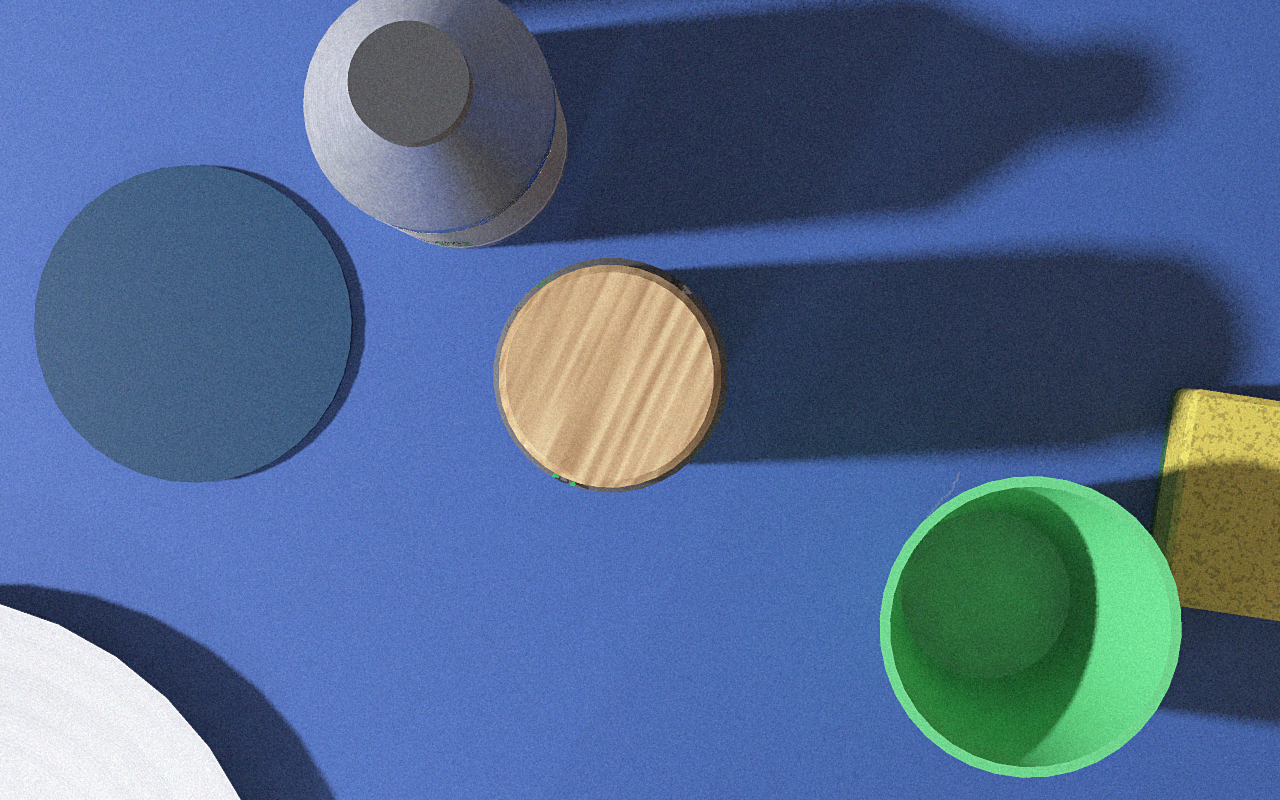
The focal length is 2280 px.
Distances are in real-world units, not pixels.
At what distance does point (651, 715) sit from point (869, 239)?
17.0cm

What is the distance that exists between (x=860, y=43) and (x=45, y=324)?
279mm

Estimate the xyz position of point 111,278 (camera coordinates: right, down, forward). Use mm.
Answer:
(-171, -39, 737)

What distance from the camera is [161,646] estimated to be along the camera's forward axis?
2.442ft

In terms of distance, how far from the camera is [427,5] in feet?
1.966

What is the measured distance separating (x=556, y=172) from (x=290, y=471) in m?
0.136

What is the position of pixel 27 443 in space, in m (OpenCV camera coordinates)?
(-0.199, 0.014, 0.743)

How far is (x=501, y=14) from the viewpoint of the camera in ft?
2.003

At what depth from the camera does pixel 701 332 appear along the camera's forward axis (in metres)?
0.594

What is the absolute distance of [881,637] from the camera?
2.149 feet

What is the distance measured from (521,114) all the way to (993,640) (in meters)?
0.252

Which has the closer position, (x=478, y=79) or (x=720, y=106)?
(x=478, y=79)

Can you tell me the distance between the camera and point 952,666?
2.430ft

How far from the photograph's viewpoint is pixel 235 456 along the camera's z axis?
0.739 metres

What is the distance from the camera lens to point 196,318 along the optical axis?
2.420 feet

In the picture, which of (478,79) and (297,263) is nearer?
(478,79)
